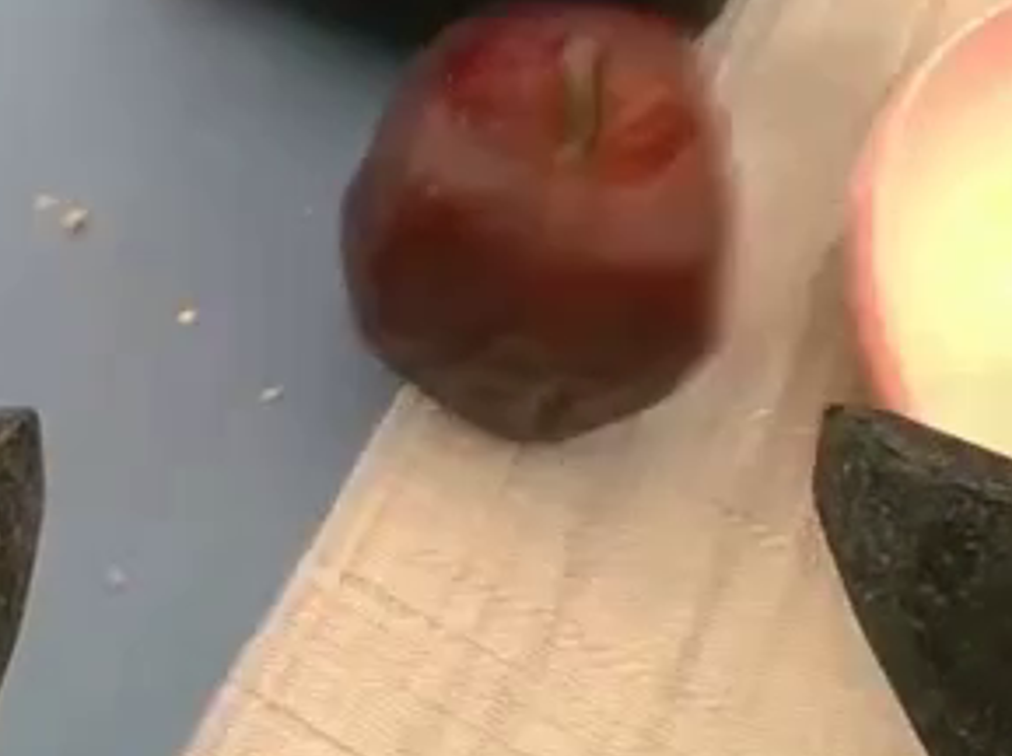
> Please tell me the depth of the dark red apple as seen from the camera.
14.9 cm
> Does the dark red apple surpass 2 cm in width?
yes
